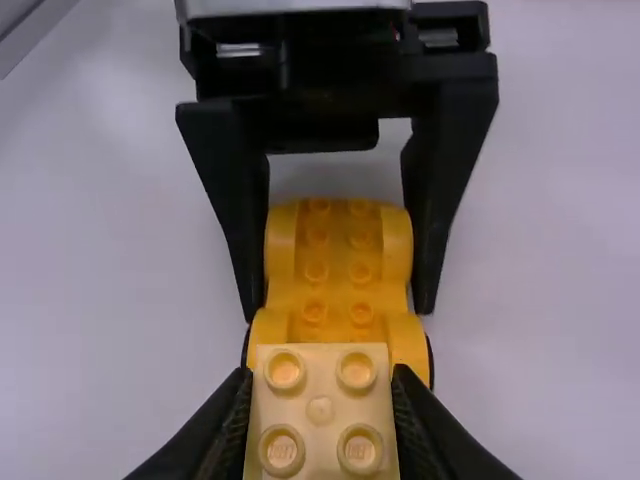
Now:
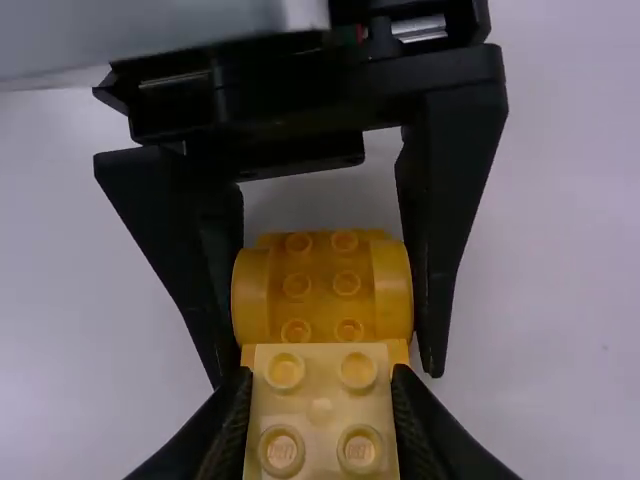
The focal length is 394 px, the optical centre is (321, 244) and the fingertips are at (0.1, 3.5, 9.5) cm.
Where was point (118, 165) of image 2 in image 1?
[197, 113]
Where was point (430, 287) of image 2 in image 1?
[430, 235]
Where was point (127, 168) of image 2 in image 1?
[204, 117]
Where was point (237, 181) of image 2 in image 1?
[269, 153]
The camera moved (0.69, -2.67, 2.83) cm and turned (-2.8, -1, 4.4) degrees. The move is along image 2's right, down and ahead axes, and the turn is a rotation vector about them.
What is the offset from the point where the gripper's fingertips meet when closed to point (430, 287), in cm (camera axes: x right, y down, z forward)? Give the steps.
Match in image 1: (430, 235)
Lens distortion: small
Without the rotation = (430, 235) rotated by (2.8, 1, -4.4) degrees = (436, 207)
Parallax in y = 207 - 287 = -80 px
Pixels from centre = 207 - 244 = -37 px
Depth = (focal length × move down - pixels from centre × move ahead) / parallax = (394 × (-2.67) - (-37) × 2.83) / (-80) = (-1051.98 - (-104.71)) / (-80) = -947.27 / (-80) = 11.8 cm
Right of the camera = (x - centre x) × depth / focal length = (430 - 321) × 11.8 / 394 = 3.3 cm
Down from the camera = (y - centre y) × depth / focal length = (287 - 244) × 11.8 / 394 = 1.3 cm
Offset = (right, down, depth) - fingertips = (3.3, 1.3, 11.8) - (0.1, 3.5, 9.5) = (3.2, -2.2, 2.3) cm
Between the fingers? no
